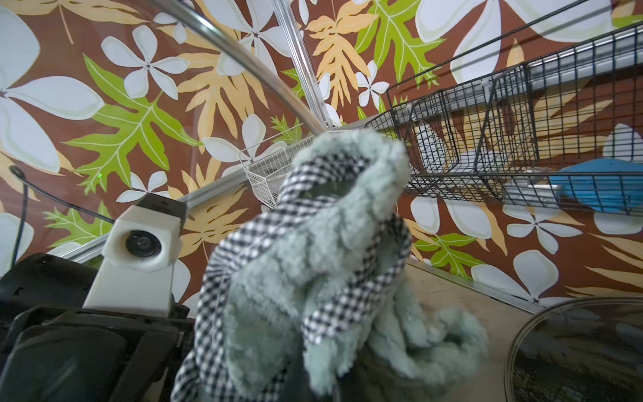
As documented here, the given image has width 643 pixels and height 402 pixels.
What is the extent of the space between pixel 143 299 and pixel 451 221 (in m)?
0.563

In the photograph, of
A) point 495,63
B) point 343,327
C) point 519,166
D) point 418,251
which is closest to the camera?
point 343,327

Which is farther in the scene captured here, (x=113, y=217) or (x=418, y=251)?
(x=418, y=251)

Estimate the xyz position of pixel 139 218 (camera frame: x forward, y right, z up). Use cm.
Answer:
(14.1, -11.3, -1.1)

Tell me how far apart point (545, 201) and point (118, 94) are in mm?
731

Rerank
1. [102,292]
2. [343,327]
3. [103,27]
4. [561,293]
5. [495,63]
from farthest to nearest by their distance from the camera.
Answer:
[103,27]
[561,293]
[495,63]
[102,292]
[343,327]

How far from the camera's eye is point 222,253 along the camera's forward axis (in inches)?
3.03

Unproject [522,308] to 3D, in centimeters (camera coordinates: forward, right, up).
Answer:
(44.0, 39.5, -19.7)

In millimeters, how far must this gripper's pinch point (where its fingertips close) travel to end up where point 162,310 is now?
137

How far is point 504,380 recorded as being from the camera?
28.1 cm

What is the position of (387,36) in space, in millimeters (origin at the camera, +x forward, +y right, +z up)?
(437, 131, 295)

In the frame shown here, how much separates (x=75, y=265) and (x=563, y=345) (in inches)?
24.23

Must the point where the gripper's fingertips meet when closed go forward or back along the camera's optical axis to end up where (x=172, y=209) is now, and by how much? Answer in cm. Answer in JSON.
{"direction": "forward", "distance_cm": 6.8}

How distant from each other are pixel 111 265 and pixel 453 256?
63.5 centimetres

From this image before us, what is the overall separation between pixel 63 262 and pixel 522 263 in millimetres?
666

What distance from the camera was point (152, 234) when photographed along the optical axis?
0.146 meters

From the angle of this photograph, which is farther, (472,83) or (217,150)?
(217,150)

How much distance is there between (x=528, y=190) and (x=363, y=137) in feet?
0.918

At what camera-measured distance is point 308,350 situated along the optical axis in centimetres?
6.2

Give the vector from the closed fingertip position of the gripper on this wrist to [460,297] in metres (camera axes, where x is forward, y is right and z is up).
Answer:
(0.405, 0.310, -0.150)

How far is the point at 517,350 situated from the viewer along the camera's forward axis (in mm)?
304

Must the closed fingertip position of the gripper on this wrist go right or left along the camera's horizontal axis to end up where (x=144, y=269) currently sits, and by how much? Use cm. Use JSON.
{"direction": "left", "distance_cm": 11.7}

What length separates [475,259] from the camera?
51.6 cm

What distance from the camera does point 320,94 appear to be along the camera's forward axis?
0.686 metres

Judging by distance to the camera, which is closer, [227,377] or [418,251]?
[227,377]

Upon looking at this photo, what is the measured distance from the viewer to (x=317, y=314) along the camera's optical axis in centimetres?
6.5

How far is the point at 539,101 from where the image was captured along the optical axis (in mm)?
307
